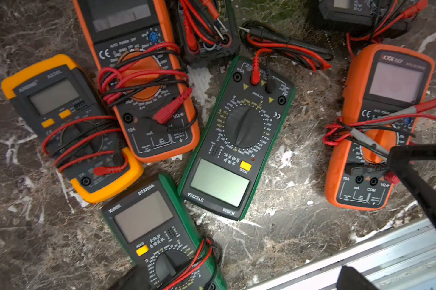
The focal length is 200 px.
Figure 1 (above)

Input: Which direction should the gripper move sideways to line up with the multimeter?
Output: left
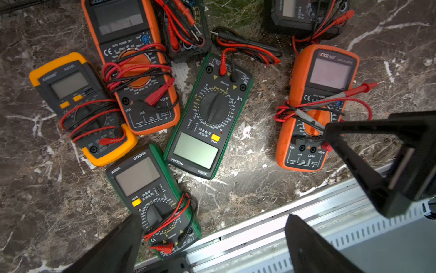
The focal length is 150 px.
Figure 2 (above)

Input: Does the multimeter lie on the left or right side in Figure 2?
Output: left
